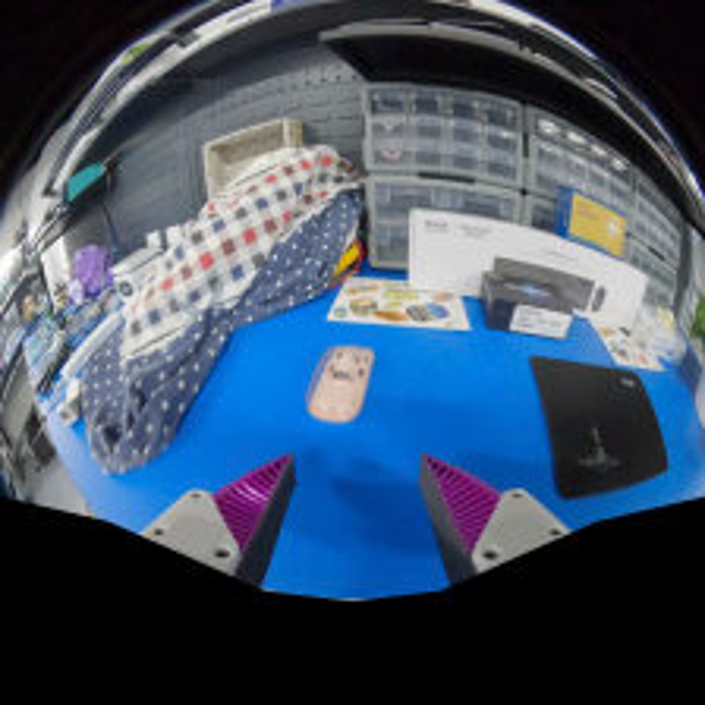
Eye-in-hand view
### Can I get the width of the mouse at [338, 385], in cm?
6.2 cm

